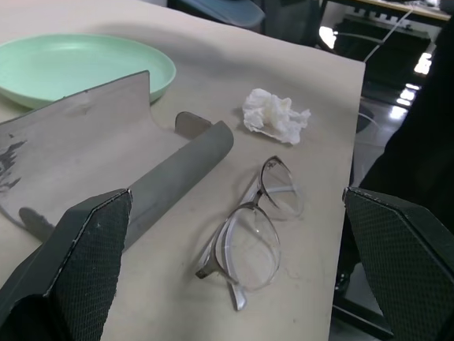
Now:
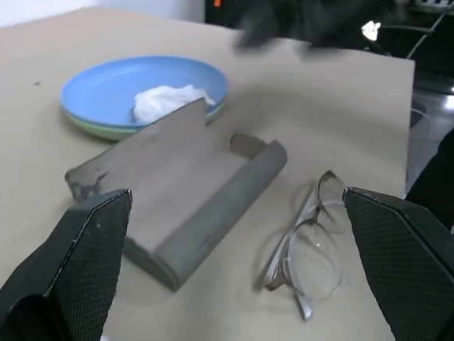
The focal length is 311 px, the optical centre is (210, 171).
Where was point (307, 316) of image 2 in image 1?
[240, 307]
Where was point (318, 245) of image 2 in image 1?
[257, 231]
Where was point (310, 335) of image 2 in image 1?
[241, 327]
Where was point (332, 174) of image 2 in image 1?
[278, 160]
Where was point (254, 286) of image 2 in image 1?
[184, 273]
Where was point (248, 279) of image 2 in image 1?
[178, 266]
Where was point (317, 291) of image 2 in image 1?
[252, 280]
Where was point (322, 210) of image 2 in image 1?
[265, 195]
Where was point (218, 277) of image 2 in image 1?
[145, 263]
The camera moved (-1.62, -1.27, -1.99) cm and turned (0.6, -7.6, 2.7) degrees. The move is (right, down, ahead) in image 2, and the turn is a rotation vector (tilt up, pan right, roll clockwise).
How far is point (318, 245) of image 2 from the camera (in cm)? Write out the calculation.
Same point in image 1: (257, 231)
Lens distortion: small
Without the rotation = (257, 231) rotated by (-0.6, 7.6, -2.7) degrees = (303, 233)
Parallax in x = 303 - 318 = -15 px
Pixels from centre = 303 - 210 = 93 px
Depth = (focal length × move right - pixels from centre × move ahead) / parallax = (311 × (-1.62) - 93 × (-1.99)) / (-15) = (-503.82 - (-185.07)) / (-15) = -318.75 / (-15) = 21.2 cm
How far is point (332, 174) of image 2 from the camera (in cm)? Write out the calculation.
Same point in image 1: (278, 160)
Lens distortion: small
Without the rotation = (278, 160) rotated by (-0.6, 7.6, -2.7) degrees = (322, 159)
Parallax in y = 159 - 174 = -15 px
Pixels from centre = 159 - 171 = -12 px
Depth = (focal length × move down - pixels from centre × move ahead) / parallax = (311 × (-1.27) - (-12) × (-1.99)) / (-15) = (-394.97 - 23.88) / (-15) = -418.85 / (-15) = 27.9 cm
